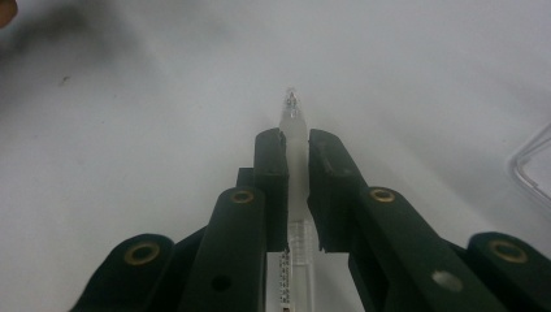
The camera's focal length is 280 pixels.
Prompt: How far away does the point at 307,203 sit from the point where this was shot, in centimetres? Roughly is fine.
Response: 9

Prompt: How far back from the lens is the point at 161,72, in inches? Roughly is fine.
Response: 6

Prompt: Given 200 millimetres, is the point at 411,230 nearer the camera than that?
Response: yes

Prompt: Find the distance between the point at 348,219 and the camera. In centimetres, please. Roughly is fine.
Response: 8

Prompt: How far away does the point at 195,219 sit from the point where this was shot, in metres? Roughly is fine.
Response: 0.13

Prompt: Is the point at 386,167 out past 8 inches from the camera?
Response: no

